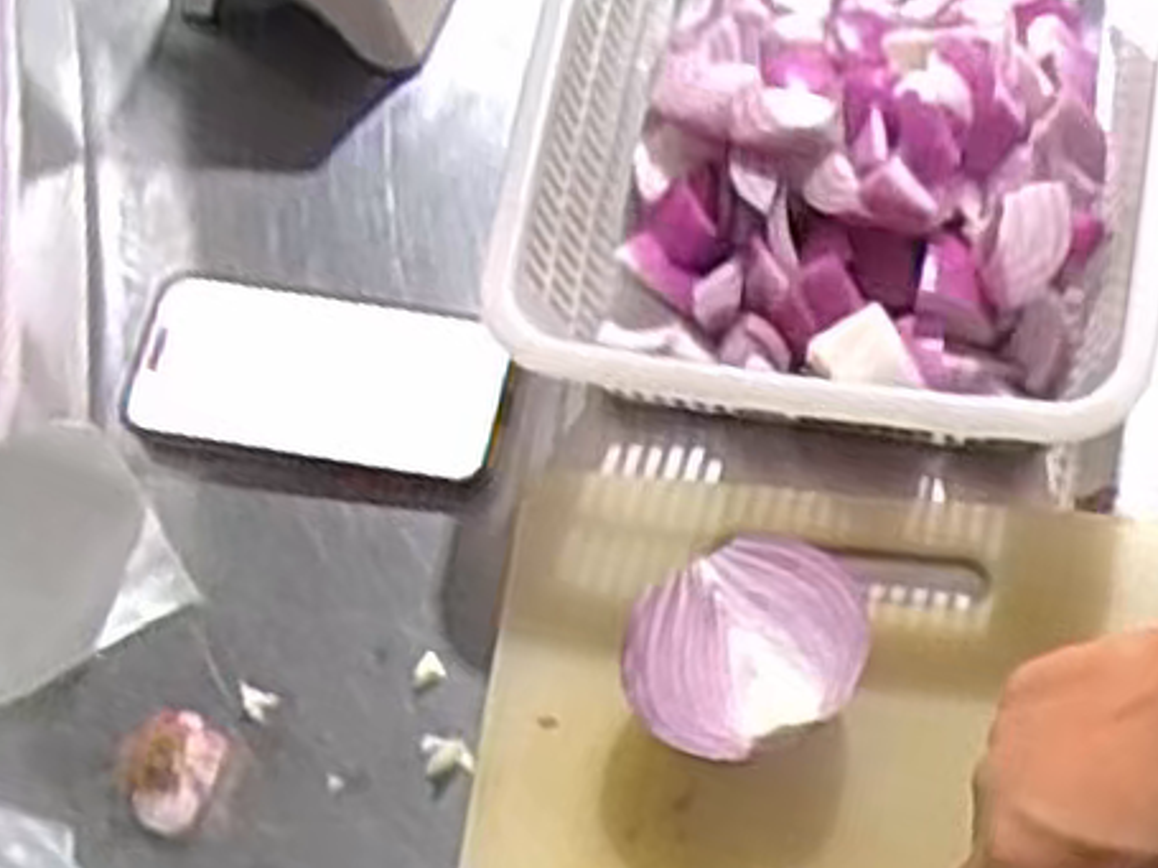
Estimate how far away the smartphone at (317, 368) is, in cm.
74.8
